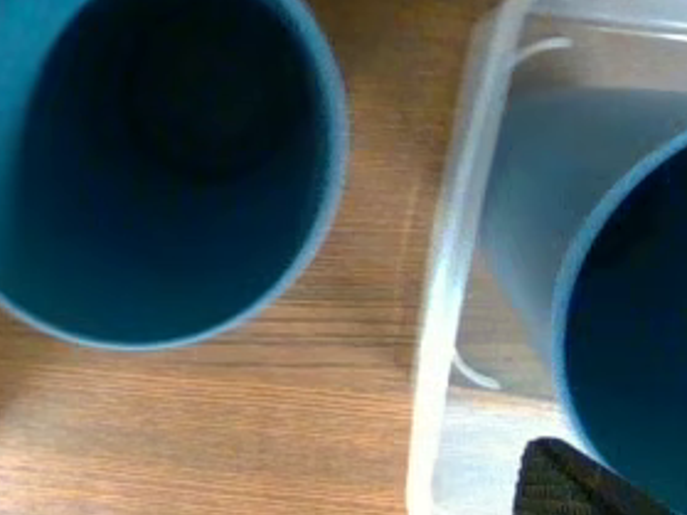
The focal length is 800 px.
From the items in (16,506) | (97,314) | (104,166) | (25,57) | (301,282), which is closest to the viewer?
(97,314)

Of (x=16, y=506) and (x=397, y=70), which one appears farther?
(x=16, y=506)

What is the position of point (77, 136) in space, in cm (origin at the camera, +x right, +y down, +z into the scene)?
(-8.7, -3.9, 25.2)

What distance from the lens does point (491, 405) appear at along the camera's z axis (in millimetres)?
360

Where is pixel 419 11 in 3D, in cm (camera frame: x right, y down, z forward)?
(2.9, -9.7, 31.4)

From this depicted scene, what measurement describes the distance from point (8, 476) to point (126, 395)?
0.239 ft

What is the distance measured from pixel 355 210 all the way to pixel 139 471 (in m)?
0.156

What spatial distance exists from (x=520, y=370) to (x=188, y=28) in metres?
0.200

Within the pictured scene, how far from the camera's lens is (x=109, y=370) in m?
0.351

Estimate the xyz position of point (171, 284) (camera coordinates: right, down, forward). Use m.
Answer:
(-0.045, 0.007, 0.205)

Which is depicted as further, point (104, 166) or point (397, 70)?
point (397, 70)

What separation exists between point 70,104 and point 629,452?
0.184 meters

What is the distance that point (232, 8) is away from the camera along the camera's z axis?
30.6 centimetres

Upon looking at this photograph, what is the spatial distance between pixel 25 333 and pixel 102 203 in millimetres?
126

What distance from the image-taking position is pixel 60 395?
354mm

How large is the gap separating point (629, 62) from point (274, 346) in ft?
0.602

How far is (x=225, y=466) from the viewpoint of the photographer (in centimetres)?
36.5

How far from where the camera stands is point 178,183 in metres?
0.315

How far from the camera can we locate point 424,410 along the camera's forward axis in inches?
10.17

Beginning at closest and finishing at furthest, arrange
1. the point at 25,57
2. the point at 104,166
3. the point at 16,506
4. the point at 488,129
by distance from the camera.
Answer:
1. the point at 25,57
2. the point at 488,129
3. the point at 104,166
4. the point at 16,506

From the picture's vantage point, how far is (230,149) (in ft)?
1.060

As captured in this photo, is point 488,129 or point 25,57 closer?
point 25,57

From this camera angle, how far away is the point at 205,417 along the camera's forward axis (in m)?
0.358
